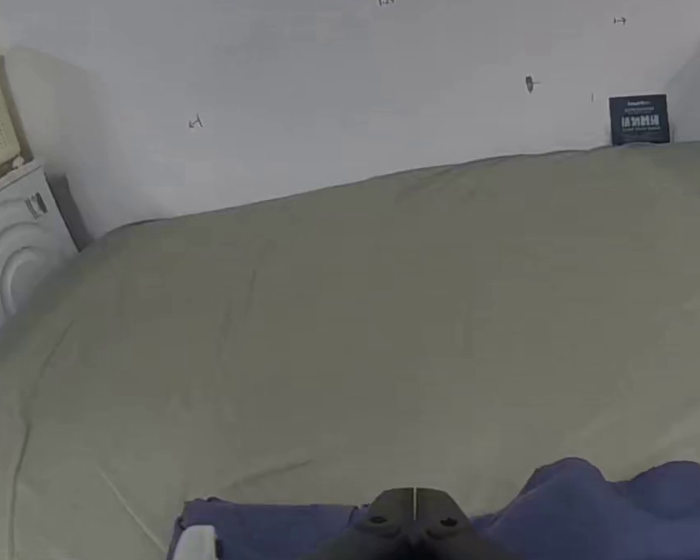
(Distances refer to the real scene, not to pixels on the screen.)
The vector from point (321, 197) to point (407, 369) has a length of 75.8 centimetres.
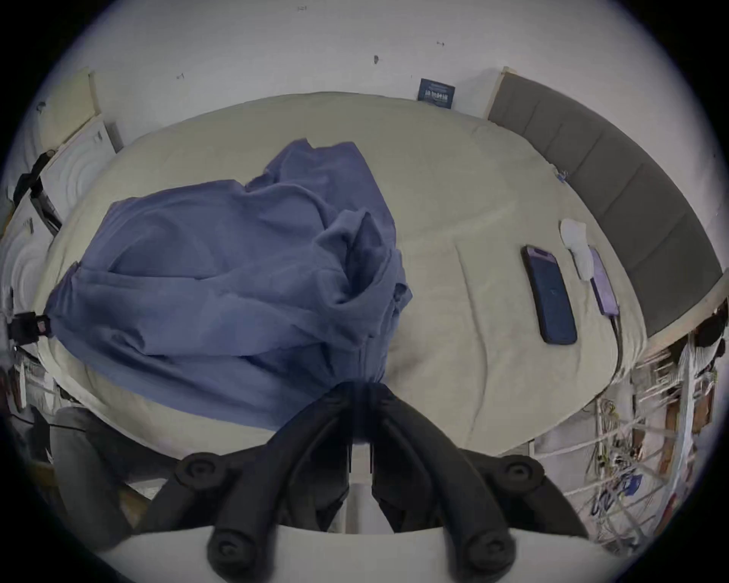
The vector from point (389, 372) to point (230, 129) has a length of 66.4 centimetres.
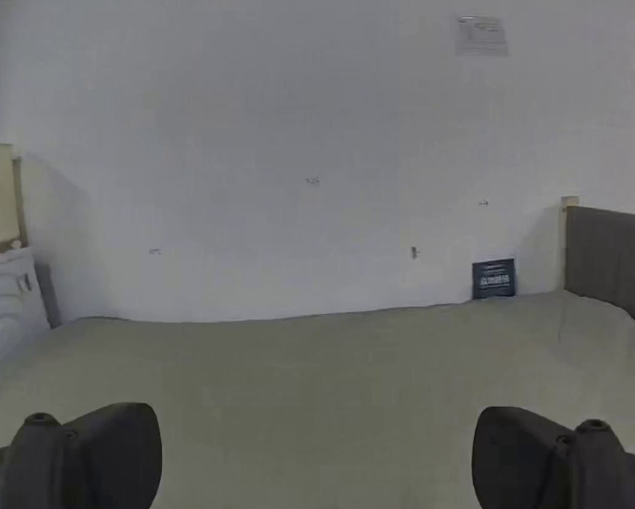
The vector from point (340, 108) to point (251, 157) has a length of 35.5 centimetres.
